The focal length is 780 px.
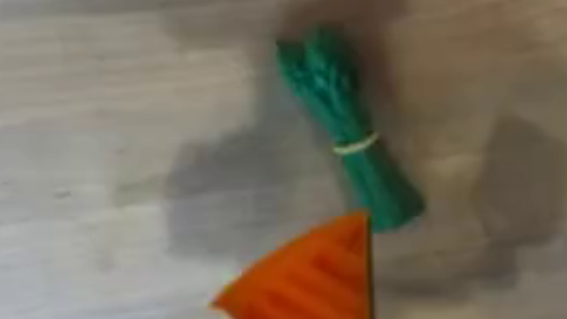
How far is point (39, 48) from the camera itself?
35.0 centimetres

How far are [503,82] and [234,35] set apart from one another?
129 mm

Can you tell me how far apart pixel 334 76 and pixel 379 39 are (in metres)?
0.037

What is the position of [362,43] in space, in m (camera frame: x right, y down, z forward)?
(0.037, -0.053, 0.365)

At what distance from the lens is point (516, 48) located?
0.374 m

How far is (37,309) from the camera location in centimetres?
35.3

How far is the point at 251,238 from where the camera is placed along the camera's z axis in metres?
0.361

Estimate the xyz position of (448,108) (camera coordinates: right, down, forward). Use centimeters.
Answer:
(7.9, -2.4, 37.0)

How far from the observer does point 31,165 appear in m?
0.351

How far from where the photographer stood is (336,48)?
354 mm

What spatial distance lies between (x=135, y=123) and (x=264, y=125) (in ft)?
0.183

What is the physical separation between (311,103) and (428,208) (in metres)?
0.077

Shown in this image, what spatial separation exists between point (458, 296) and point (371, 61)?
121 mm

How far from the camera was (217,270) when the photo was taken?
36.0 centimetres

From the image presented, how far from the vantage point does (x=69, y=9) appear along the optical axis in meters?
0.351

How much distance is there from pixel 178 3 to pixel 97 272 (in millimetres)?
124

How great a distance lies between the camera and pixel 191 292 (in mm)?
359

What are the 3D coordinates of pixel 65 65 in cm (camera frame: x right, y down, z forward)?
(-9.2, -3.9, 35.2)
